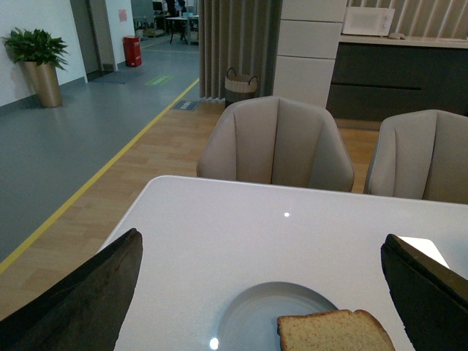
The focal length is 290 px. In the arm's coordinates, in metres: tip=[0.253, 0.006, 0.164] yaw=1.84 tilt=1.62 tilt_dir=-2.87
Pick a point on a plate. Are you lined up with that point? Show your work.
Plate: pixel (247, 327)
Spot straight below the gripper: below the picture
Gap right in the picture ~ 0.023 m
Gap up in the picture ~ 0.203 m
Picture right, in the arm's axes = (cos(yaw), sin(yaw)) = (cos(1.84), sin(1.84)) = (-0.266, 0.964)
Picture up, in the arm's axes = (-sin(yaw), cos(yaw)) = (-0.964, -0.266)
Move = gap right * picture right + gap up * picture up = 0.023 * (-0.266, 0.964) + 0.203 * (-0.964, -0.266) = (-0.202, -0.032) m
Target = tip + move = (0.253, 0.006) + (-0.202, -0.032) = (0.051, -0.026) m
Length of the move = sqrt((-0.202)**2 + (-0.032)**2) = 0.205 m
Lined up (within 0.02 m)? 0.205 >= 0.02, so no
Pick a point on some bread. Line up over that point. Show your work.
Bread: pixel (344, 329)
Spot straight below the gripper: below the picture
Gap right in the picture ~ 0.152 m
Gap up in the picture ~ 0.176 m
Picture right, in the arm's axes = (cos(yaw), sin(yaw)) = (cos(1.84), sin(1.84)) = (-0.266, 0.964)
Picture up, in the arm's axes = (-sin(yaw), cos(yaw)) = (-0.964, -0.266)
Move = gap right * picture right + gap up * picture up = 0.152 * (-0.266, 0.964) + 0.176 * (-0.964, -0.266) = (-0.210, 0.100) m
Target = tip + move = (0.253, 0.006) + (-0.210, 0.100) = (0.043, 0.106) m
Length of the move = sqrt((-0.210)**2 + 0.100**2) = 0.233 m
Already lined up (within 0.02 m)? 0.233 >= 0.02, so no
